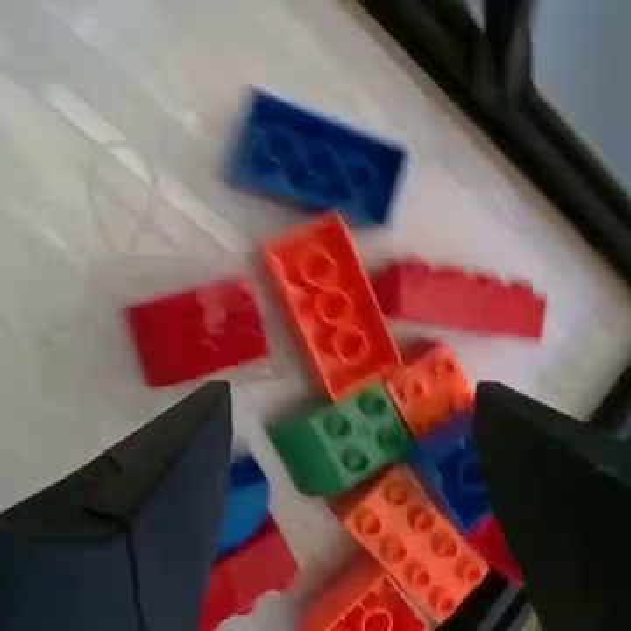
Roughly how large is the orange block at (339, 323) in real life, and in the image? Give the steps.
Physical size ≈ 6.3 cm
Edges: (300, 230), (364, 382)
Size in the image = sqrt((364 - 300)^2 + (382 - 230)^2) = 165 px
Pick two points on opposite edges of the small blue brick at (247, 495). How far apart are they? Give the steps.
Physical size ≈ 3.0 cm
Edges: (240, 543), (253, 458)
Size in the image = sqrt((253 - 240)^2 + (543 - 458)^2) = 86 px
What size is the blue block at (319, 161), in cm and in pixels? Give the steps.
Physical size ≈ 6.2 cm
Edges: (240, 135), (395, 187)
Size in the image = sqrt((395 - 240)^2 + (187 - 135)^2) = 163 px
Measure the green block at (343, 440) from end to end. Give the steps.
Physical size ≈ 4.8 cm
Edges: (288, 468), (396, 414)
Size in the image = sqrt((396 - 288)^2 + (468 - 414)^2) = 121 px
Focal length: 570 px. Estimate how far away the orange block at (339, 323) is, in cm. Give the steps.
Depth = focal length * physical size / size in the image = 570 * 6.3 / 165 = 21.8 cm
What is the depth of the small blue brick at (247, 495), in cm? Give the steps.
Depth = focal length * physical size / size in the image = 570 * 3.0 / 86 = 19.9 cm
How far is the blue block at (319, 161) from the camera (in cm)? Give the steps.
Depth = focal length * physical size / size in the image = 570 * 6.2 / 163 = 21.7 cm
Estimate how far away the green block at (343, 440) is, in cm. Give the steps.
Depth = focal length * physical size / size in the image = 570 * 4.8 / 121 = 22.6 cm
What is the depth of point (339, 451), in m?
0.218
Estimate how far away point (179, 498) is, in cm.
7.3
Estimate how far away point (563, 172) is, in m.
0.246
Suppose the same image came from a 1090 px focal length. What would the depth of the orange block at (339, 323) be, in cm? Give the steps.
Depth = focal length * physical size / size in the image = 1090 * 6.3 / 165 = 41.6 cm
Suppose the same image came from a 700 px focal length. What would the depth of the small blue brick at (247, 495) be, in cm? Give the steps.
Depth = focal length * physical size / size in the image = 700 * 3.0 / 86 = 24.4 cm
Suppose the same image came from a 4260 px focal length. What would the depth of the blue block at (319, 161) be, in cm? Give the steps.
Depth = focal length * physical size / size in the image = 4260 * 6.2 / 163 = 162.0 cm
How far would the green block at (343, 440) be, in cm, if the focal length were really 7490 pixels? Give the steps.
Depth = focal length * physical size / size in the image = 7490 * 4.8 / 121 = 297.1 cm
